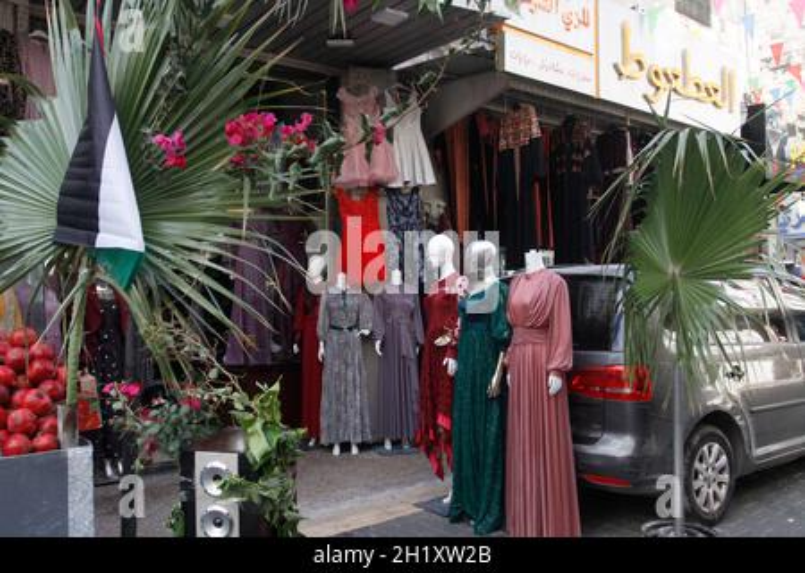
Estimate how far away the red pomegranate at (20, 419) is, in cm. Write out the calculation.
Endpoints: (6, 421), (37, 421)
Real span ≈ 10.1 cm
Span in pixels = 37 - 6 = 31 px
Focal length ≈ 720 px
Distance = focal length × real span / span in pixels = 720 × 10.1 / 31 = 234.6 cm
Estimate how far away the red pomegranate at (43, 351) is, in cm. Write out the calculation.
Endpoints: (28, 353), (55, 354)
Real span ≈ 9.7 cm
Span in pixels = √((55 - 28)² + (354 - 353)²) = 27 px
Distance = focal length × real span / span in pixels = 720 × 9.7 / 27 = 258.7 cm
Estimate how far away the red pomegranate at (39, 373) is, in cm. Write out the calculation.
Endpoints: (26, 372), (55, 372)
Real span ≈ 10.4 cm
Span in pixels = 55 - 26 = 29 px
Distance = focal length × real span / span in pixels = 720 × 10.4 / 29 = 258.2 cm
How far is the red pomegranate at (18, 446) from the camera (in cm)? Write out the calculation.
Endpoints: (2, 446), (31, 446)
Real span ≈ 9.2 cm
Span in pixels = 31 - 2 = 29 px
Distance = focal length × real span / span in pixels = 720 × 9.2 / 29 = 228.4 cm
